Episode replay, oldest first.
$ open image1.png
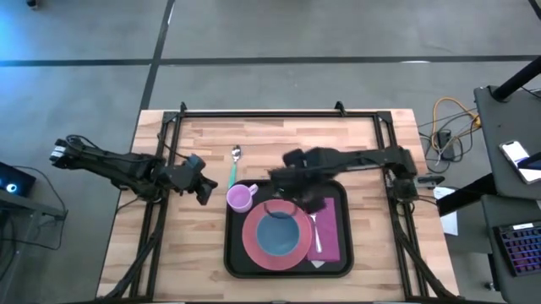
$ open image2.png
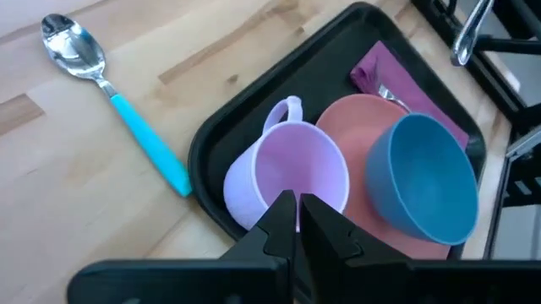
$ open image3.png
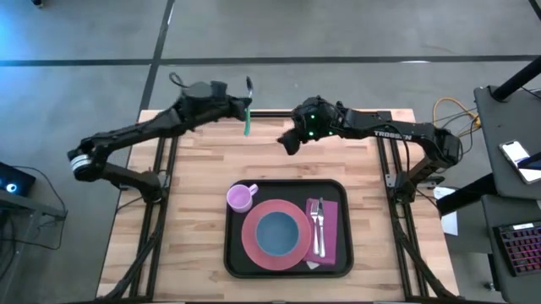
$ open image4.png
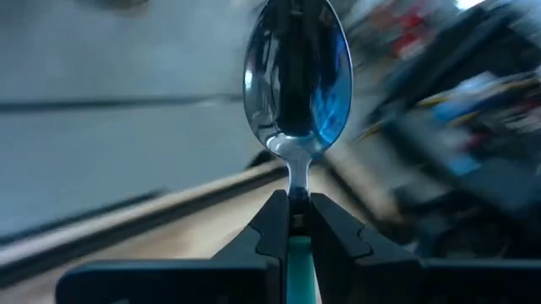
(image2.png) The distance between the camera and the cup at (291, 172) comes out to 10.0 inches.
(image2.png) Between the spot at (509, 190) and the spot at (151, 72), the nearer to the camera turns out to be the spot at (151, 72).
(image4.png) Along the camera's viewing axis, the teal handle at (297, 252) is 3.5 inches out.
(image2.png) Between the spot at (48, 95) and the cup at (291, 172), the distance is 8.7 inches.
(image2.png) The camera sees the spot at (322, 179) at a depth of 9.5 inches.
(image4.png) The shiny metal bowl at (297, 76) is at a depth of 4.1 inches.
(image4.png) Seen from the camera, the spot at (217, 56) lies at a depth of 98.6 inches.
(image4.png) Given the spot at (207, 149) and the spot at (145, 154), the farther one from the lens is the spot at (207, 149).
